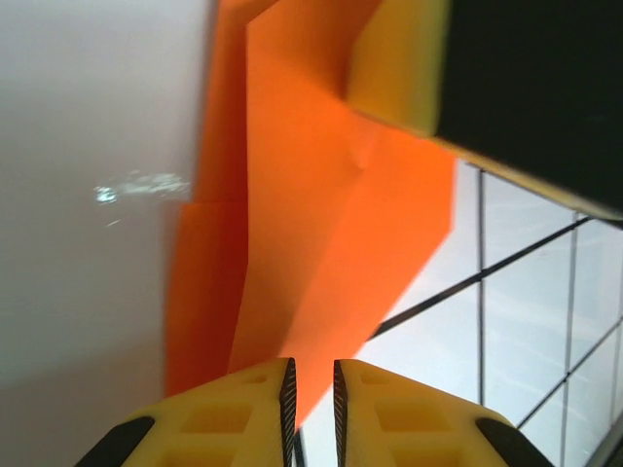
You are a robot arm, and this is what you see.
Pixel (x=172, y=234) or pixel (x=522, y=377): which one is farther away from the camera?
pixel (x=522, y=377)
Tell me which of pixel (x=519, y=369) and pixel (x=302, y=102) is more distant from the lens.
pixel (x=519, y=369)
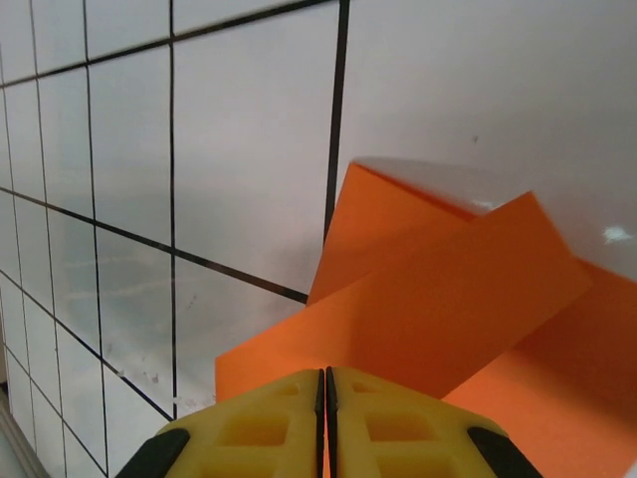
Pixel (x=244, y=384) or pixel (x=172, y=317): which one is farther away from the camera?
pixel (x=172, y=317)
Tell me which of pixel (x=142, y=85) and pixel (x=35, y=203) is more distant from the lens.
pixel (x=35, y=203)
